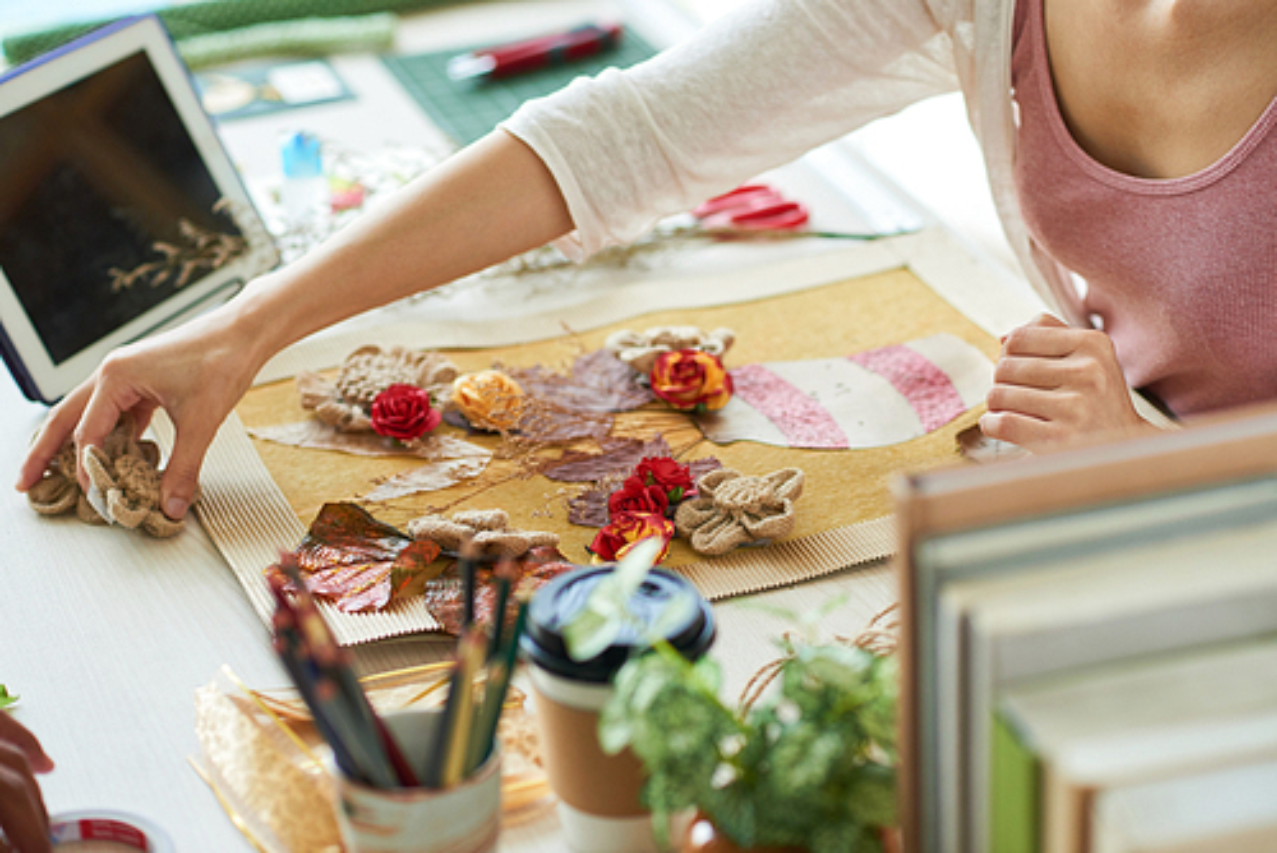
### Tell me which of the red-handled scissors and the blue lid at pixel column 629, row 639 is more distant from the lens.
The red-handled scissors

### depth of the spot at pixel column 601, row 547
~1087 millimeters

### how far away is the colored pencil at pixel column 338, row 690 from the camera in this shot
~805 millimeters

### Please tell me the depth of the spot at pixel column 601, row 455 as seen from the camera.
~1194 millimeters

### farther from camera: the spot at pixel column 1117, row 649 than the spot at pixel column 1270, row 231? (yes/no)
No

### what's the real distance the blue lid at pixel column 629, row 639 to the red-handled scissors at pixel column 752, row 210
~745 millimeters

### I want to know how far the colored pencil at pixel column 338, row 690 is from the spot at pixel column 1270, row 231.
~648 millimeters

